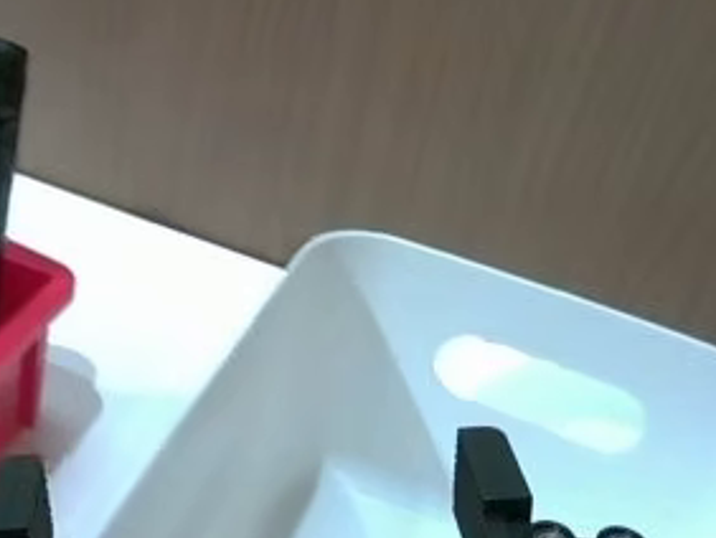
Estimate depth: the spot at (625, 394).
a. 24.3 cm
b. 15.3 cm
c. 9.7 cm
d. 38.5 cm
d.
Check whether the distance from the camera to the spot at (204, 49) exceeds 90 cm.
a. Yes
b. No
b.
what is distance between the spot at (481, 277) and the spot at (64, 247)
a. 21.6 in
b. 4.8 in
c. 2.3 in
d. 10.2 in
d.
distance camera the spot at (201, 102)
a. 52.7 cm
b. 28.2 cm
a.
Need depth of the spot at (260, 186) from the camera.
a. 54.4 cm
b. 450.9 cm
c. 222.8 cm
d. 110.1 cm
a.
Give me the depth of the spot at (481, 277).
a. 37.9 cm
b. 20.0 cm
a.
